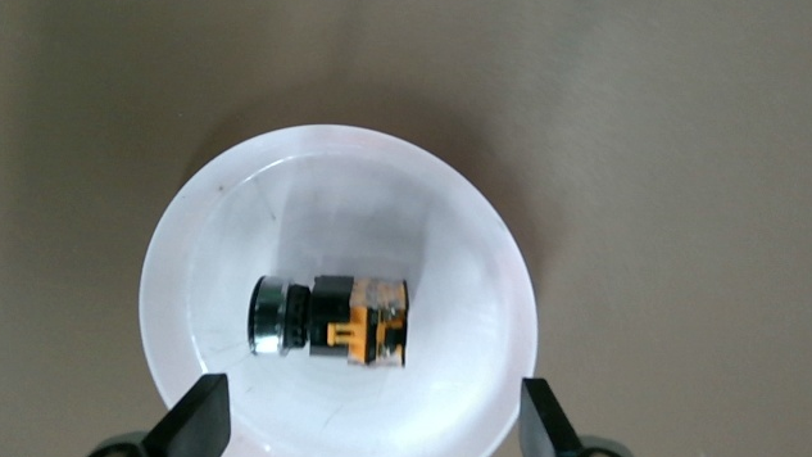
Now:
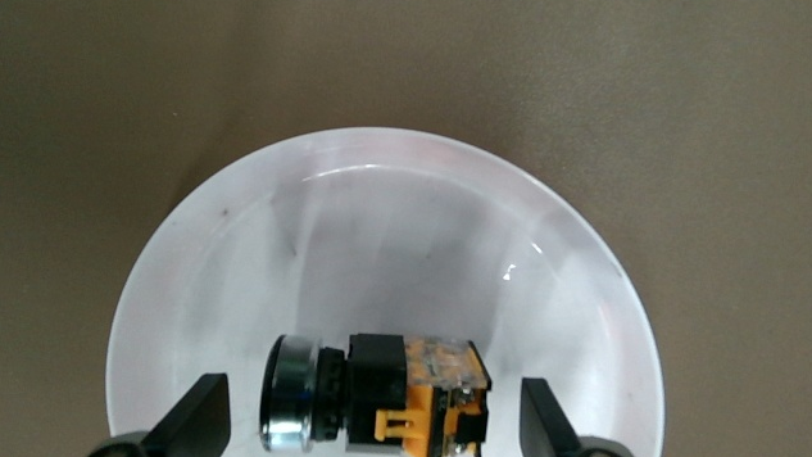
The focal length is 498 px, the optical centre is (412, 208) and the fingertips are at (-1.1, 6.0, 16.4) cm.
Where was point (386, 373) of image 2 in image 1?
[336, 300]
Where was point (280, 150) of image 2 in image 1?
[259, 141]
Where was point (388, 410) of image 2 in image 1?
[335, 324]
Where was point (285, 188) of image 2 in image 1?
[265, 169]
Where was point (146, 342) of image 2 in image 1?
[167, 284]
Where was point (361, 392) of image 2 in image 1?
[317, 313]
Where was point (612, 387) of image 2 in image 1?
[506, 309]
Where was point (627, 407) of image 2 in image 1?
[517, 325]
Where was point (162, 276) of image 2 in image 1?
[176, 237]
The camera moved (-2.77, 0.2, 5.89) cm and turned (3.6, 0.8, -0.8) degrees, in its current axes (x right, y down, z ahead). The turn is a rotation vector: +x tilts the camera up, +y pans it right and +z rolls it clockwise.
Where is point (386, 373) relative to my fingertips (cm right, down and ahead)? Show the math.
Same point in image 1: (336, 300)
Lens distortion: small
With the camera's turn undone = (336, 300) rotated by (-3.6, -0.8, 0.8) degrees = (326, 332)
Shift in x = 326 - 386 = -60 px
Pixels from centre = 326 - 412 = -86 px
Depth = (focal length * move right - pixels from centre * move ahead) / shift = (498 * (-2.77) - (-86) * 5.89) / (-60) = (-1379.46 - (-506.54)) / (-60) = -872.92 / (-60) = 14.5 cm
Right of the camera = (x - centre x) * depth / focal length = (386 - 412) * 14.5 / 498 = -0.8 cm
Down from the camera = (y - centre y) * depth / focal length = (373 - 208) * 14.5 / 498 = 4.8 cm
From the fingertips = (right, down, depth) - fingertips = (-0.8, 4.8, 14.5) - (-1.1, 6.0, 16.4) = (0.3, -1.2, -1.9) cm
If I closed now, would that point be between the fingertips? maybe
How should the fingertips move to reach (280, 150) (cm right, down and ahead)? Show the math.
Same point in image 1: (259, 141)
Lens distortion: small
With the camera's turn undone = (259, 141) rotated by (-3.6, -0.8, 0.8) degrees = (253, 170)
Shift in x = 253 - 280 = -27 px
Pixels from centre = 253 - 412 = -159 px
Depth = (focal length * move right - pixels from centre * move ahead) / shift = (498 * (-2.77) - (-159) * 5.89) / (-27) = (-1379.46 - (-936.51)) / (-27) = -442.95 / (-27) = 16.4 cm
Right of the camera = (x - centre x) * depth / focal length = (280 - 412) * 16.4 / 498 = -4.3 cm
Down from the camera = (y - centre y) * depth / focal length = (150 - 208) * 16.4 / 498 = -1.9 cm
From the fingertips = (right, down, depth) - fingertips = (-4.3, -1.9, 16.4) - (-1.1, 6.0, 16.4) = (-3.2, -7.9, 0.0) cm
If I closed now, would that point be between the fingertips? no
